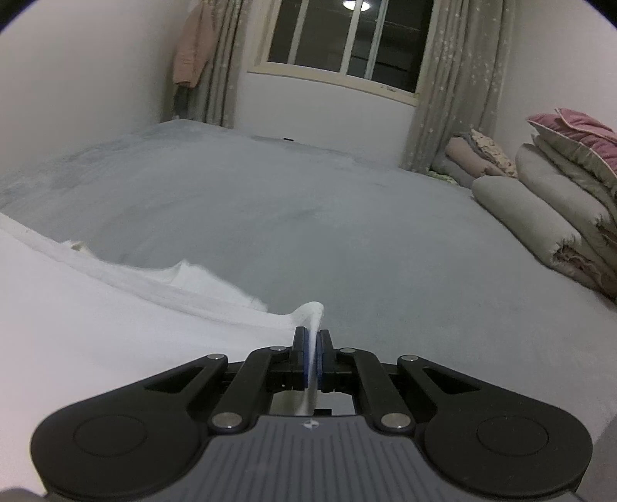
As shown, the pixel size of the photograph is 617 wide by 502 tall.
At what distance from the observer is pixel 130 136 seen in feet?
2.671

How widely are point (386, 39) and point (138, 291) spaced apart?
2.695 meters

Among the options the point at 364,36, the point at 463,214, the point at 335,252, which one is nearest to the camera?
the point at 335,252

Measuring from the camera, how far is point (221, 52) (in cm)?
166.9

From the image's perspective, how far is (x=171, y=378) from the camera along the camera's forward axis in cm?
7.5

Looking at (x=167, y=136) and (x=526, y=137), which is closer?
(x=167, y=136)

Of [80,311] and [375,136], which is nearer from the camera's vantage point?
[80,311]

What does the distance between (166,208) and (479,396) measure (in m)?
0.423

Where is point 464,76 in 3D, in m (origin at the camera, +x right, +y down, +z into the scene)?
(1.231, -1.518, 1.671)

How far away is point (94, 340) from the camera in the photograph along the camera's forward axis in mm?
142

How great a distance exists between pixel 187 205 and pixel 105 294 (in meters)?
0.254

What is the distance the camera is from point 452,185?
1.155 metres

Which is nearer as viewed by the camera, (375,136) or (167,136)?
(167,136)

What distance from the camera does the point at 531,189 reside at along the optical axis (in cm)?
74.6

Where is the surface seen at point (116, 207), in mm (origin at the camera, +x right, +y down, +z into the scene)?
(-288, -88, 349)

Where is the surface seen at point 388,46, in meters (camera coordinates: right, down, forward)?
(0.677, -1.894, 1.870)

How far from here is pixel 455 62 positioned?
63.72 inches

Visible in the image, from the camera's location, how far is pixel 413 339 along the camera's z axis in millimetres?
245

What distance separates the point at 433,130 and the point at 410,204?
5.643 feet

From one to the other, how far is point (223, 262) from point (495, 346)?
30.6 cm

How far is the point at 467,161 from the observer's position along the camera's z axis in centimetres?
160.7

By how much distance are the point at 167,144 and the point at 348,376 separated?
0.917 metres

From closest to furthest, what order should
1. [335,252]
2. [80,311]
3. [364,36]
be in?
[80,311], [335,252], [364,36]
